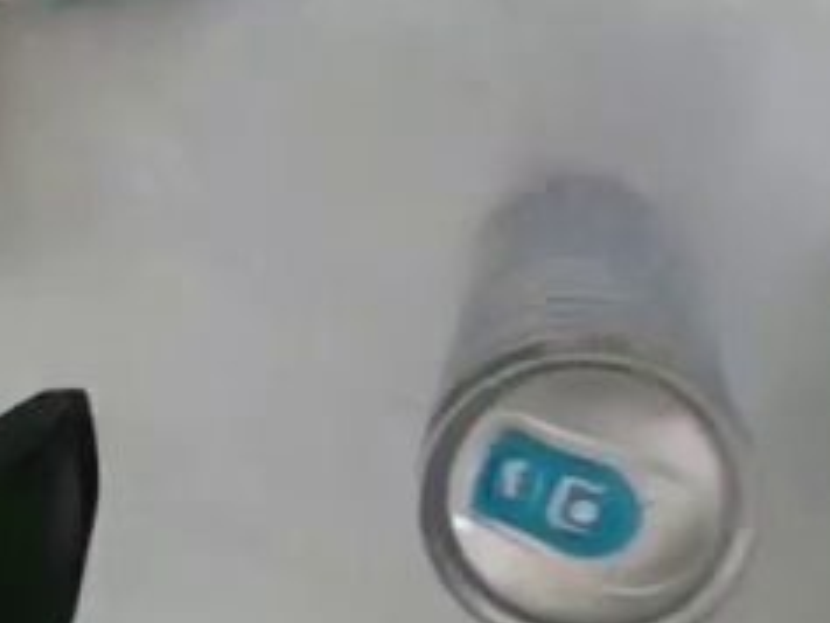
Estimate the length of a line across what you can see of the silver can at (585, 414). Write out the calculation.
Physical size ≈ 4.4 cm
Endpoints: (436, 414), (730, 414)
Size in the image = 730 - 436 = 294 px
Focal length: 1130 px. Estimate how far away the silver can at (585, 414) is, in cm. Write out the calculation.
Distance = focal length * physical size / size in the image = 1130 * 4.4 / 294 = 16.9 cm
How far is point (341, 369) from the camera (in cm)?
31.5
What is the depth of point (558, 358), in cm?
17.1
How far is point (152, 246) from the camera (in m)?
0.31
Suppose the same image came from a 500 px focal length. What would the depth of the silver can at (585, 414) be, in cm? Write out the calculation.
Distance = focal length * physical size / size in the image = 500 * 4.4 / 294 = 7.5 cm
